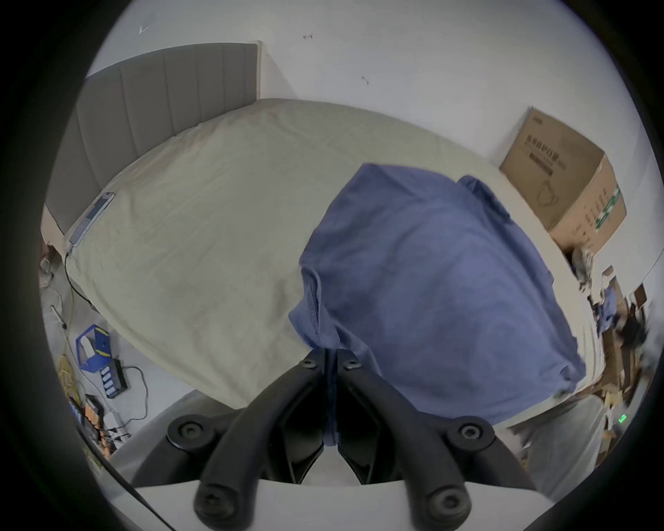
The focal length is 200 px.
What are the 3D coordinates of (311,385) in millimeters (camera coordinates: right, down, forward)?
(-9, 50, 73)

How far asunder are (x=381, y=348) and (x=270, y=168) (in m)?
0.328

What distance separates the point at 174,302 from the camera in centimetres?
15.4

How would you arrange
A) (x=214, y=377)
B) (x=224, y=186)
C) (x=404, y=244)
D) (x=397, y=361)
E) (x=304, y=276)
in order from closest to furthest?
1. (x=214, y=377)
2. (x=397, y=361)
3. (x=304, y=276)
4. (x=404, y=244)
5. (x=224, y=186)

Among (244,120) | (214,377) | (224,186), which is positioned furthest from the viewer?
(244,120)

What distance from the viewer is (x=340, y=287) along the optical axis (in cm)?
19.1

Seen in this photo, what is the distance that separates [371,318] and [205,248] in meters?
0.197

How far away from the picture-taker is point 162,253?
0.598 ft

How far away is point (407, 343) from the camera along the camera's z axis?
17.0cm

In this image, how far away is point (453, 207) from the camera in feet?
1.047

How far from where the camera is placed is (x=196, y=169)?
293 mm

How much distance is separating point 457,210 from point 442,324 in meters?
0.245

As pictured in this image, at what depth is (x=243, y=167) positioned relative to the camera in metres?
0.305

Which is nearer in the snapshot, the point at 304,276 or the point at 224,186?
the point at 304,276

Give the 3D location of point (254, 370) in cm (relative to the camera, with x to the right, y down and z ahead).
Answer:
(-6.4, 8.6, 13.8)

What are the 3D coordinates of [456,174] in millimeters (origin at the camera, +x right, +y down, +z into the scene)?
(363, -268, 459)

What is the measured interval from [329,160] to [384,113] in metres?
0.824

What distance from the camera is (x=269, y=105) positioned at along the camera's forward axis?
2.182ft

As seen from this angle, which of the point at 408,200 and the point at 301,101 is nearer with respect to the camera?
the point at 408,200

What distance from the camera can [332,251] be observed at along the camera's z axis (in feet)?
0.712

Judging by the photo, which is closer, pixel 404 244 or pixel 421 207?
pixel 404 244

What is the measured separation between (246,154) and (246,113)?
1.507 feet

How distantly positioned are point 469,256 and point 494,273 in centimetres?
5.7
